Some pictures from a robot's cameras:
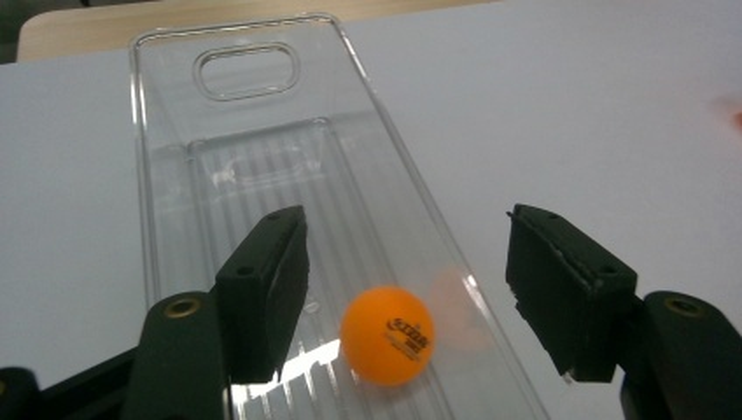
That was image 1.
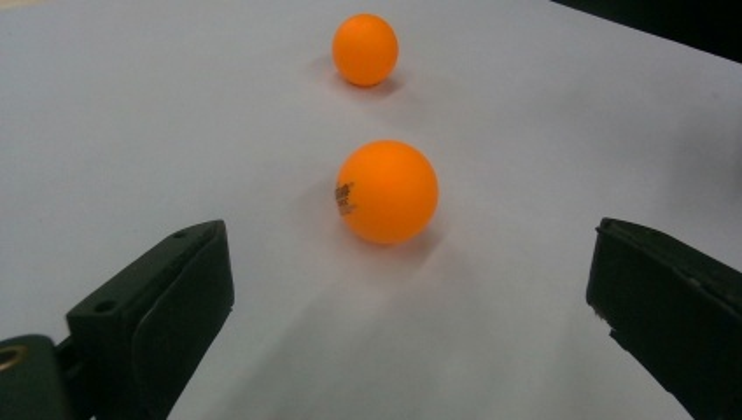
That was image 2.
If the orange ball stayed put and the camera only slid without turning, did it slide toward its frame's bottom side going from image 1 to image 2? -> Yes.
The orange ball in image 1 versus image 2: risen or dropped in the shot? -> Dropped.
